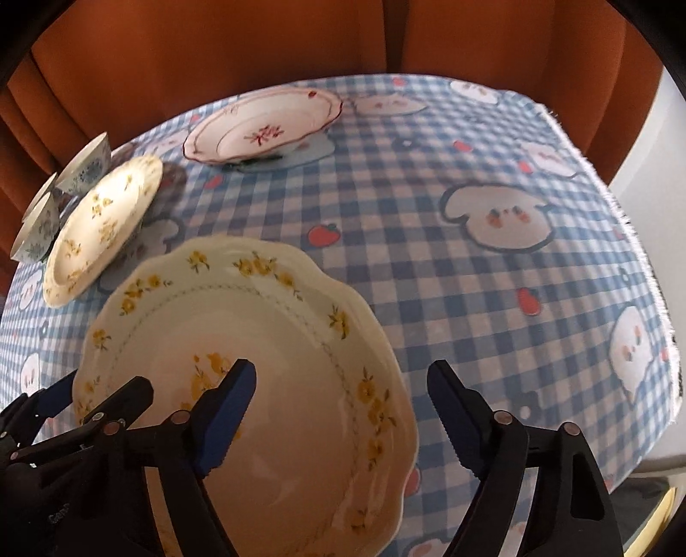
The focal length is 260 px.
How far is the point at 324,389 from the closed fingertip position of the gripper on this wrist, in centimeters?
1.5

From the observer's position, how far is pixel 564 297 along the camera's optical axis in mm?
153

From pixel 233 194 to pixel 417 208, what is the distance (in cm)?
16.1

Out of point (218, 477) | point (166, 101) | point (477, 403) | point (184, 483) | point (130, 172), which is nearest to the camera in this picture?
point (184, 483)

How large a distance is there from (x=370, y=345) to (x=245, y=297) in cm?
7.9

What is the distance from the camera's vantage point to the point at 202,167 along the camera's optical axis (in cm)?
24.3

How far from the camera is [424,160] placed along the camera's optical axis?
22.2 cm

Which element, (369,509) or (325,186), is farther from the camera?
(325,186)

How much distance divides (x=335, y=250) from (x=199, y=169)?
0.660 feet

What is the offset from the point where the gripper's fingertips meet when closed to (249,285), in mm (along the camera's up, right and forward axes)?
(41, -54, 16)

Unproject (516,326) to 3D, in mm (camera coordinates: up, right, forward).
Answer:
(-22, 116, 147)

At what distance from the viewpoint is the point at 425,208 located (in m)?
0.193

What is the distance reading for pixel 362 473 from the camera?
99 millimetres

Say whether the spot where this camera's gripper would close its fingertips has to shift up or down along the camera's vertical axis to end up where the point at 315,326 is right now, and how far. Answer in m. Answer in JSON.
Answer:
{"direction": "up", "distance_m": 0.020}

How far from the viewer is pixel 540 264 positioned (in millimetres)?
166

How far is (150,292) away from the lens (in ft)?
0.467

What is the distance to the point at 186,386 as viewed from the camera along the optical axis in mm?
134

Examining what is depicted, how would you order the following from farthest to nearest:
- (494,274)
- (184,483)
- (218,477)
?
(494,274) → (218,477) → (184,483)

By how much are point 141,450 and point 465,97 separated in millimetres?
510

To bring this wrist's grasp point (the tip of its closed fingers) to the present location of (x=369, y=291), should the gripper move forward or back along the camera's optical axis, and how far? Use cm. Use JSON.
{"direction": "forward", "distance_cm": 3.4}

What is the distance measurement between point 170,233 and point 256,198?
0.087 m

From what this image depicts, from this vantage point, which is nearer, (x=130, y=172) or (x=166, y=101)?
(x=130, y=172)

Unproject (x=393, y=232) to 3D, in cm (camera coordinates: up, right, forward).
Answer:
(4.4, 3.7, 18.3)

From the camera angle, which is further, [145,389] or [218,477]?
[218,477]

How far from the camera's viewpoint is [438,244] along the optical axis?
17.8 cm

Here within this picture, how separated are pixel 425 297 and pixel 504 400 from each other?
8.4cm

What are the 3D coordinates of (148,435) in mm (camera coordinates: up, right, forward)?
(-47, -65, 61)
